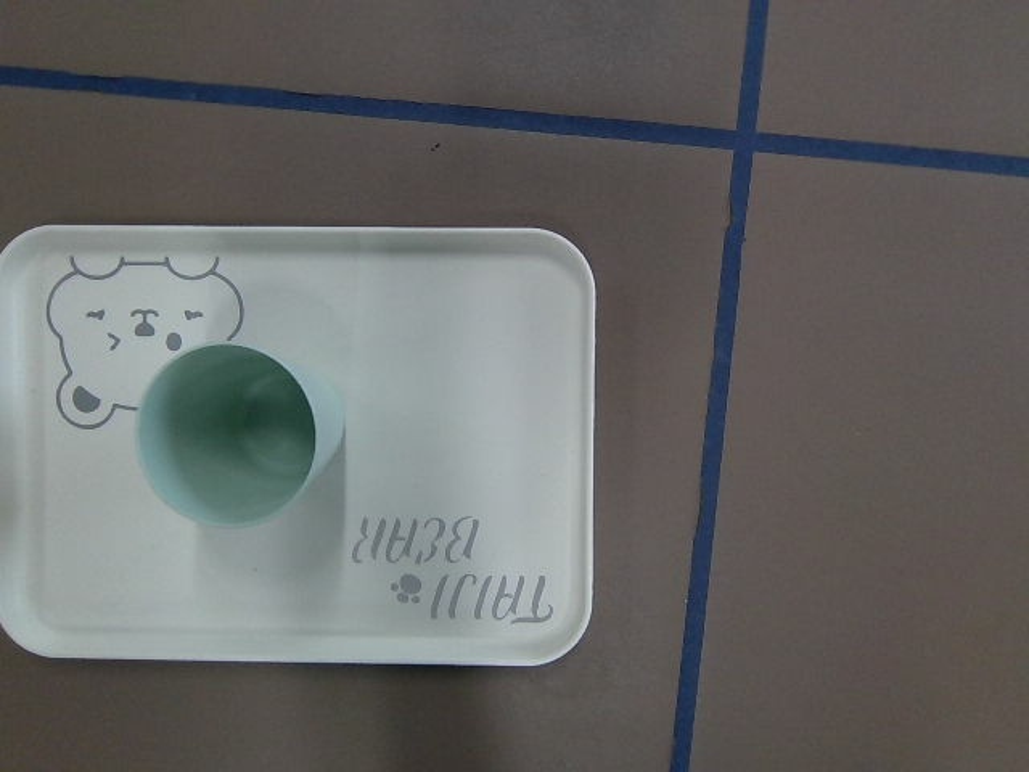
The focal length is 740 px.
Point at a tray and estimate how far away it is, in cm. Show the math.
Pixel: (483, 324)
Edges: (294, 661), (298, 227)
Span in the image = √((298 − 294)² + (661 − 227)²) = 434 px
Physical span ≈ 22.3 cm
Distance from the camera = focal length × physical span ÷ span in the image = 740 × 22.3 ÷ 434 = 38.0 cm
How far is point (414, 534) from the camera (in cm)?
38.7
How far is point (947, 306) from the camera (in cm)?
38.4
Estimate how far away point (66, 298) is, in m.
0.386
